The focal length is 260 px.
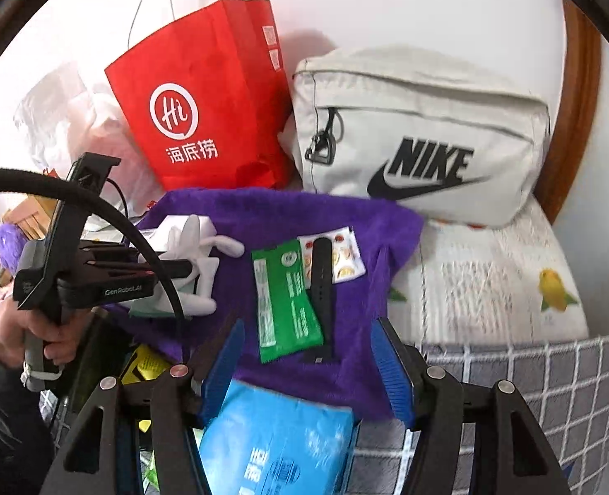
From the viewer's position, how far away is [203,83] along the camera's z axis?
0.231m

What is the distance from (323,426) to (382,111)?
0.889ft

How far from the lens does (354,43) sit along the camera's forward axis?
282mm

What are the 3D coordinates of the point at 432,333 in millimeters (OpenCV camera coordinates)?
(115, 76, 198)

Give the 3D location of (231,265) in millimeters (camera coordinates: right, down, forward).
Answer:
(-83, 20, 279)

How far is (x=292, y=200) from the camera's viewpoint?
0.977 ft

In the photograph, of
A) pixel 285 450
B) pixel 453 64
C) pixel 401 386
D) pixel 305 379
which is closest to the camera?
pixel 401 386

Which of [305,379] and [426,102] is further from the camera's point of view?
[426,102]

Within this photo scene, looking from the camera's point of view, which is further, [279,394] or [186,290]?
[186,290]

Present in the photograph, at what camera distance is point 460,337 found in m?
0.188

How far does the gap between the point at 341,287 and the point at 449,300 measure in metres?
0.109

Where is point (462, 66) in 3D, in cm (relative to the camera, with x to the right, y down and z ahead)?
(19.1, -22.3, 20.7)

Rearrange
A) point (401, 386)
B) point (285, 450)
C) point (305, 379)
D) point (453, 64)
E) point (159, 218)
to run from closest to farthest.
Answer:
point (401, 386) < point (285, 450) < point (305, 379) < point (453, 64) < point (159, 218)

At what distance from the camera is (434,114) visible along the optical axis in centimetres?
21.2

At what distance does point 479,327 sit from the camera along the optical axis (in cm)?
18.9

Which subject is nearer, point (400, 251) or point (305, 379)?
point (305, 379)

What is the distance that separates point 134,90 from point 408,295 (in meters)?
0.425

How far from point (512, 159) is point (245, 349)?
13.49 inches

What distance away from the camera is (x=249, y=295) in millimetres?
247

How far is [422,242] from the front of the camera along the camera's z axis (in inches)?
10.41

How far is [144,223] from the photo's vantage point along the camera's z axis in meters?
0.319

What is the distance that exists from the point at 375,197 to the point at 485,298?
16.1 cm

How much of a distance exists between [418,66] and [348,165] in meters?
0.149
